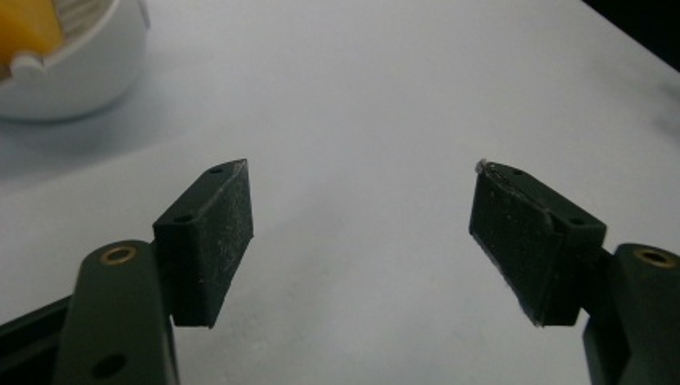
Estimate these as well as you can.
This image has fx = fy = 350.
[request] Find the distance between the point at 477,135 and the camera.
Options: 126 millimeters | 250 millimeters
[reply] 250 millimeters
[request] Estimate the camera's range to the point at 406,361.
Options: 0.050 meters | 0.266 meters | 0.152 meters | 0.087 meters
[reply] 0.152 meters
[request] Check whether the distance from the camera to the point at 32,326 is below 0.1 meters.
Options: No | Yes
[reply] Yes
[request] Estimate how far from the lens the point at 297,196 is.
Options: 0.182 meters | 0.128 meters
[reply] 0.182 meters
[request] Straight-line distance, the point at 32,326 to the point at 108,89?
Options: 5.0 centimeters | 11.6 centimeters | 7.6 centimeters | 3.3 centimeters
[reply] 11.6 centimeters
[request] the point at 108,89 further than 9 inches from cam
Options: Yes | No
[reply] No
